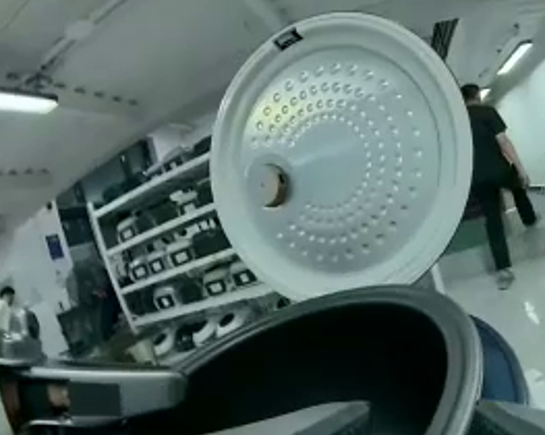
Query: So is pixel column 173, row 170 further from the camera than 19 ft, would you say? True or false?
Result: False
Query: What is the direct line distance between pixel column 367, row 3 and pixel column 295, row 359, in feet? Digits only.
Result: 11
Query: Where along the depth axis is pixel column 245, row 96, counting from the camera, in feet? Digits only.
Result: 1
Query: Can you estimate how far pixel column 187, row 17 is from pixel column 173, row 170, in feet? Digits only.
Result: 4
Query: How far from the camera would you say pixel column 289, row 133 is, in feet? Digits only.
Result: 1
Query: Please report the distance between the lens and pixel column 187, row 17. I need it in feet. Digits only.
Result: 8
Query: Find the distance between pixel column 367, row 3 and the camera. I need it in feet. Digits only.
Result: 9
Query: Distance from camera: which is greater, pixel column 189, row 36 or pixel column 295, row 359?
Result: pixel column 189, row 36
